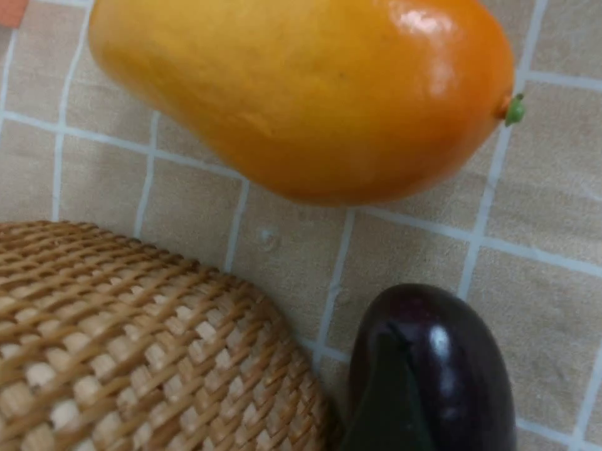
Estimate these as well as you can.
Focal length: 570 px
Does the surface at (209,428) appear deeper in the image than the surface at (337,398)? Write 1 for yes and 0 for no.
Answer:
0
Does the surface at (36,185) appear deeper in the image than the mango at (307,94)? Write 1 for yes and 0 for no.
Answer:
1
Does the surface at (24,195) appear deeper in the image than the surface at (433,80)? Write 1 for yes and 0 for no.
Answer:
1
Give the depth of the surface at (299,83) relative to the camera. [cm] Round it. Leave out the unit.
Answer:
12
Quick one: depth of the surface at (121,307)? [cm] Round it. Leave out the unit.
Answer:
14
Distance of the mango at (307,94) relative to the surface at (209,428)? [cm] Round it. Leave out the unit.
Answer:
7
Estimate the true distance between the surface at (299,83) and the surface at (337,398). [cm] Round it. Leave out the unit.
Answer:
10
